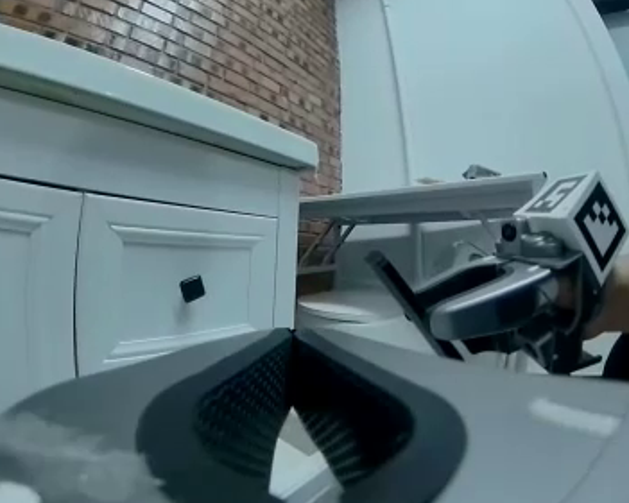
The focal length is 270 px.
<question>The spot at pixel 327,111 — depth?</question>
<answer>125.7 cm</answer>
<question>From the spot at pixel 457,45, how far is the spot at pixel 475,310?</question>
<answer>136.0 cm</answer>
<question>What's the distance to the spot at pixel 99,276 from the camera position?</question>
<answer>25.1 cm</answer>
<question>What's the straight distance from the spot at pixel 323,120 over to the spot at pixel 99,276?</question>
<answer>123.1 cm</answer>
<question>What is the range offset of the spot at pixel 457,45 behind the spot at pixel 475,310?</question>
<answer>77.7 cm</answer>
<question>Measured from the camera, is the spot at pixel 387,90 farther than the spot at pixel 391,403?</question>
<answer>yep</answer>
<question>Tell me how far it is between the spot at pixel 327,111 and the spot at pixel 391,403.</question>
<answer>140.3 cm</answer>
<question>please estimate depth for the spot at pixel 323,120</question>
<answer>123.4 cm</answer>
